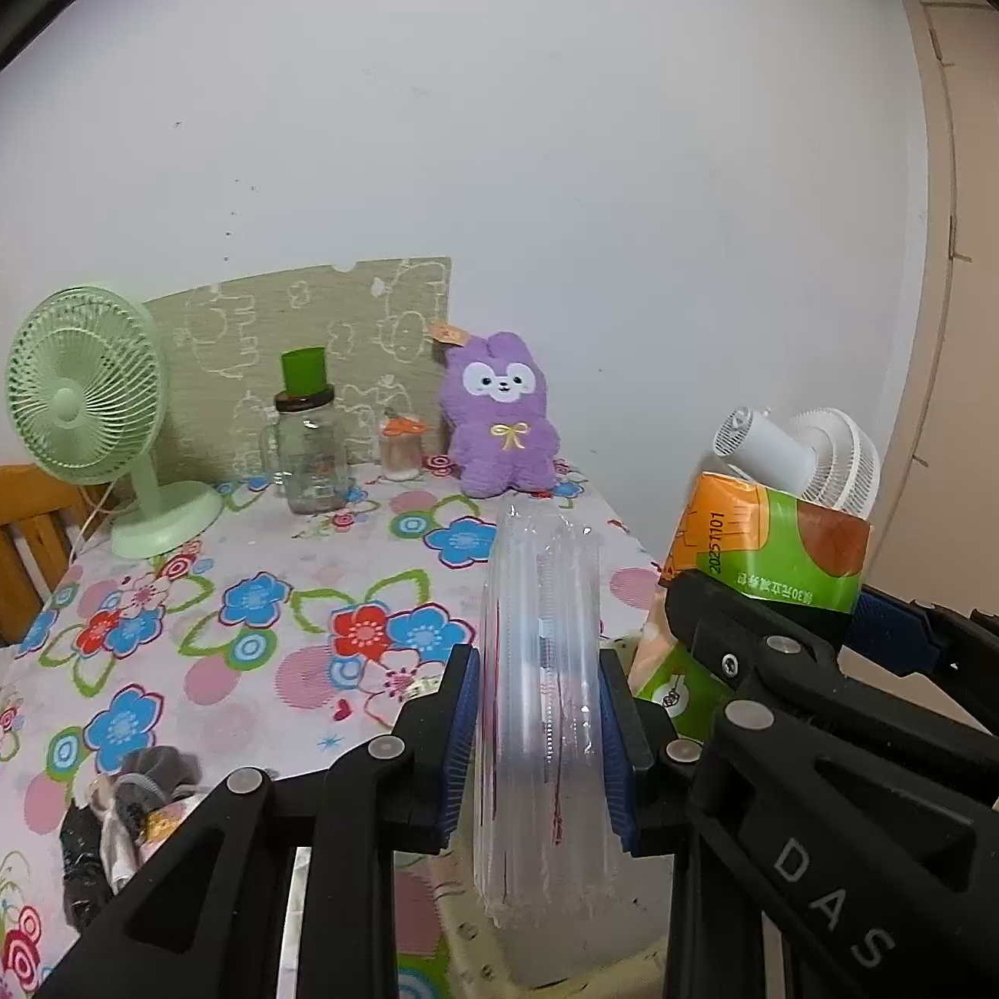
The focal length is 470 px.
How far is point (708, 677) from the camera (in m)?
0.108
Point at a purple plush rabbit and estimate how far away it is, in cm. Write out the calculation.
Pixel: (492, 396)
Opposite edges: (451, 423), (546, 407)
Size in pixels = √((546 − 451)² + (423 − 407)²) = 96 px
True size ≈ 11.9 cm
Distance from the camera = focal length × true size / size in pixels = 470 × 11.9 / 96 = 58.3 cm
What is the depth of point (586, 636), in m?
0.109
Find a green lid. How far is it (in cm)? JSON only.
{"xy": [304, 376], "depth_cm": 44.6}
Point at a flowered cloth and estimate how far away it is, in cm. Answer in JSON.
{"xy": [279, 639], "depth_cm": 34.7}
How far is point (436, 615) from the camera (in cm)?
38.7
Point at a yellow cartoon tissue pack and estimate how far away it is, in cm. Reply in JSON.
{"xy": [791, 552], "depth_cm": 10.4}
